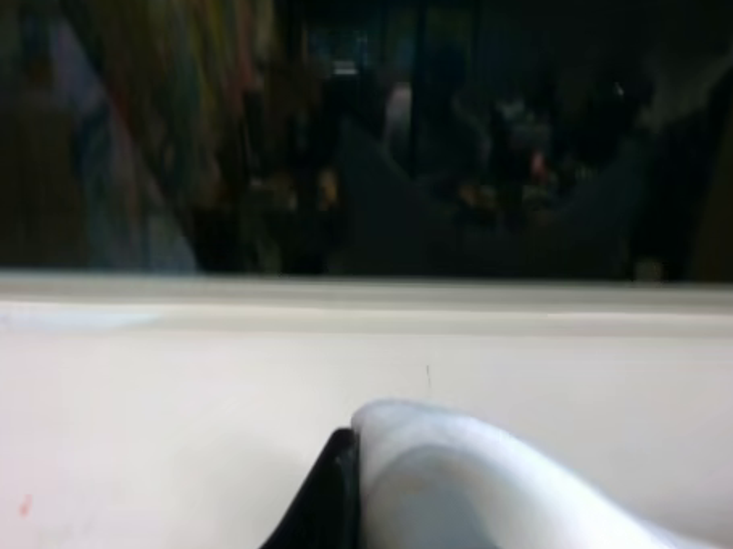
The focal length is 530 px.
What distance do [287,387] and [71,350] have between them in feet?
0.594

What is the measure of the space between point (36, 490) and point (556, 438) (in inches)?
18.96

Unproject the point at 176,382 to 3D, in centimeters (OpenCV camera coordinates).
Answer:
(-16.3, 9.2, 44.9)

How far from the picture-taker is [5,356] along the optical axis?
43.3cm

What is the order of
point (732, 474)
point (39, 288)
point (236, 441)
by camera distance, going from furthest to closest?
point (732, 474)
point (236, 441)
point (39, 288)

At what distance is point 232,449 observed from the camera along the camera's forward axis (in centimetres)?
47.4

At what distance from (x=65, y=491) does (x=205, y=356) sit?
0.195 metres

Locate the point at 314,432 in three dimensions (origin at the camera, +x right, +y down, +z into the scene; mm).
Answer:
(-46, 142, 473)

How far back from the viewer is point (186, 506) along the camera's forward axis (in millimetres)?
492

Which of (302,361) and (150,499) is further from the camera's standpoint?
(150,499)

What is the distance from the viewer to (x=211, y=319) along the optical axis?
43.3 centimetres

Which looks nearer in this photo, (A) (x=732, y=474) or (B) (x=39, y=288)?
(B) (x=39, y=288)

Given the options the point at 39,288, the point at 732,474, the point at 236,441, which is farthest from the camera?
the point at 732,474

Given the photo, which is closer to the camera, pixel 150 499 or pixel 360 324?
pixel 360 324

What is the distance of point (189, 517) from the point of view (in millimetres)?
497

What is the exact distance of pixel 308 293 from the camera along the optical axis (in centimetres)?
44.2

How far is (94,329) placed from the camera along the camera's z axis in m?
0.430

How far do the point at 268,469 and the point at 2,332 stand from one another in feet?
0.826

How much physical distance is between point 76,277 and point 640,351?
49.0 cm

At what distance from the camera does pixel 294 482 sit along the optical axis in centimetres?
49.0

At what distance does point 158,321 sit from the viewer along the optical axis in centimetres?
43.0

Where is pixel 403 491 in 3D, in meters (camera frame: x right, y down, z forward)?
(0.005, 0.029, 0.070)

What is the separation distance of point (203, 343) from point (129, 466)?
14.4 cm
